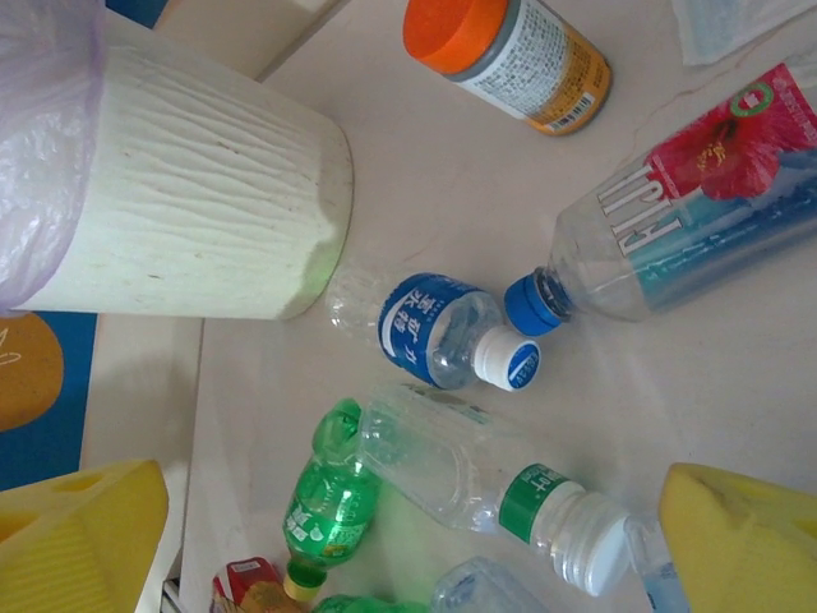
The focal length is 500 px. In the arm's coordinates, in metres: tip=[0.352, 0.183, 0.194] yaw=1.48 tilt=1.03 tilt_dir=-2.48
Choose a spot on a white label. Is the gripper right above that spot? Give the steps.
White label: at (520, 79)
Going straight down, the gripper lands at: (734, 447)
Error right in the picture ≈ -0.052 m
Error up in the picture ≈ 0.170 m
Picture right, in the arm's axes = (cos(yaw), sin(yaw)) = (cos(1.48), sin(1.48)) = (0.091, 0.996)
Picture up, in the arm's axes = (-sin(yaw), cos(yaw)) = (-0.996, 0.091)
Move = error right × picture right + error up × picture up = -0.052 × (0.091, 0.996) + 0.170 × (-0.996, 0.091) = (-0.174, -0.036) m
New position = tip + move = (0.352, 0.183) + (-0.174, -0.036) = (0.178, 0.147) m
Distance to move = √((-0.174)² + (-0.036)²) = 0.178 m
Lined up (within 0.02 m)? 0.178 ≥ 0.02, so no
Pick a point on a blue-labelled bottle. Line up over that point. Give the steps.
Blue-labelled bottle: at (435, 325)
Going straight down, the gripper lands at: (734, 447)
Error right in the picture ≈ -0.117 m
Error up in the picture ≈ 0.060 m
Picture right, in the arm's axes = (cos(yaw), sin(yaw)) = (cos(1.48), sin(1.48)) = (0.091, 0.996)
Picture up, in the arm's axes = (-sin(yaw), cos(yaw)) = (-0.996, 0.091)
Move = error right × picture right + error up × picture up = -0.117 × (0.091, 0.996) + 0.060 × (-0.996, 0.091) = (-0.070, -0.111) m
New position = tip + move = (0.352, 0.183) + (-0.070, -0.111) = (0.282, 0.072) m
Distance to move = √((-0.070)² + (-0.111)²) = 0.131 m
Lined up to begin with (within 0.02 m)? 0.131 ≥ 0.02, so no
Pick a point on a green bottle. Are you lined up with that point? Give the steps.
Green bottle: at (327, 517)
Going straight down, the gripper lands at: (734, 447)
Error right in the picture ≈ -0.237 m
Error up in the picture ≈ -0.058 m
Picture right, in the arm's axes = (cos(yaw), sin(yaw)) = (cos(1.48), sin(1.48)) = (0.091, 0.996)
Picture up, in the arm's axes = (-sin(yaw), cos(yaw)) = (-0.996, 0.091)
Move = error right × picture right + error up × picture up = -0.237 × (0.091, 0.996) + (-0.058) × (-0.996, 0.091) = (0.036, -0.241) m
New position = tip + move = (0.352, 0.183) + (0.036, -0.241) = (0.388, -0.058) m
Distance to move = √(0.036² + (-0.241)²) = 0.244 m
Lined up (within 0.02 m)? 0.244 ≥ 0.02, so no
